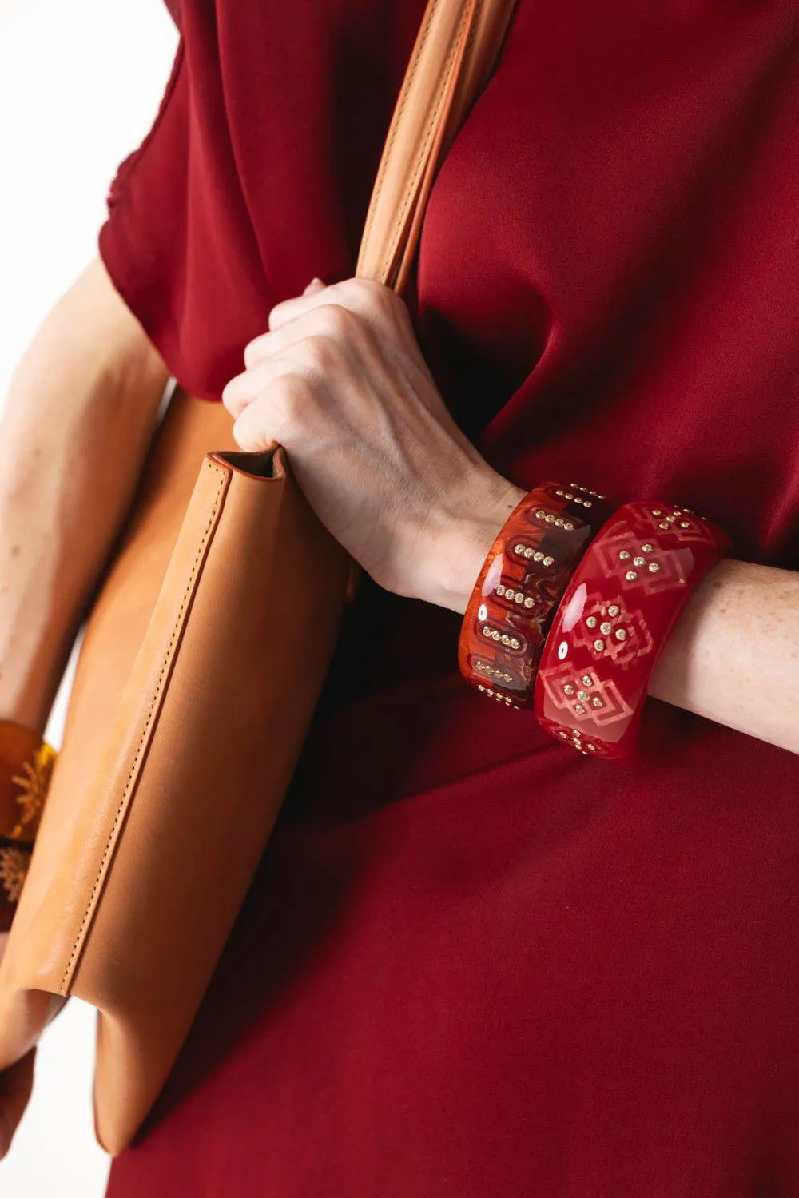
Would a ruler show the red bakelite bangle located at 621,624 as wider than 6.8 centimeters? No
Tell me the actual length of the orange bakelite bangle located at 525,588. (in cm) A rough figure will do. 8 centimeters
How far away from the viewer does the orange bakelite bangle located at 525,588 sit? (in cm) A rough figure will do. 43 centimeters
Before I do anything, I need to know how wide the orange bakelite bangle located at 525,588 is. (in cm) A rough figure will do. 3 centimeters
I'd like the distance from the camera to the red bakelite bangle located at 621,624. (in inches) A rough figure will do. 16 inches
